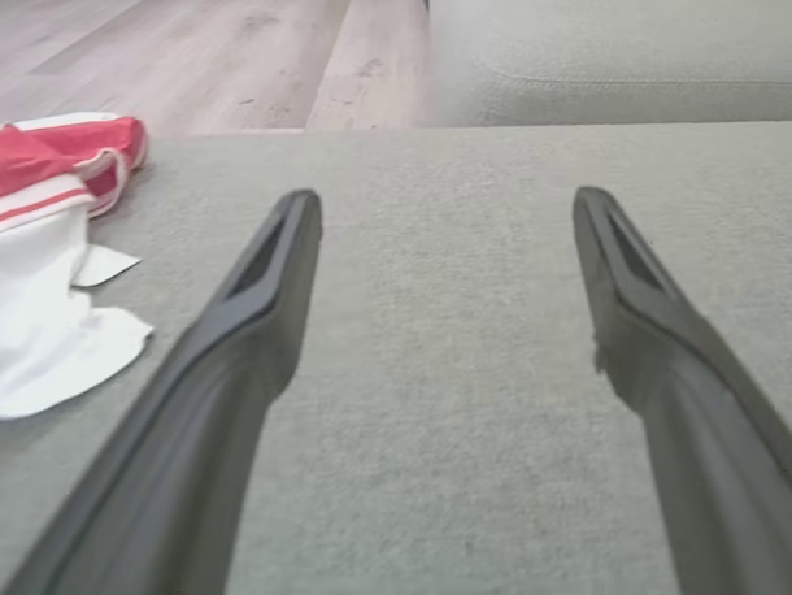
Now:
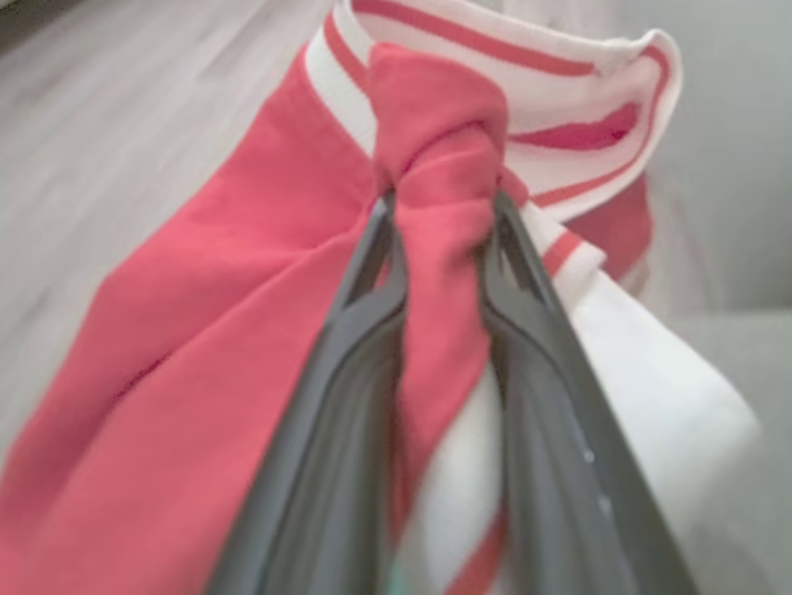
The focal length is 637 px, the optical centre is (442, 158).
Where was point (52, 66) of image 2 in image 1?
out of view
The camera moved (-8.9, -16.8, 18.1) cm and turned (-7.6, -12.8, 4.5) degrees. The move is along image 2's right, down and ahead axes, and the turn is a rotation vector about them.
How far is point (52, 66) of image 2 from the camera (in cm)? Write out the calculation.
Same point in image 1: out of view, so can't triangulate
Estimated depth ≈ 174.5 cm
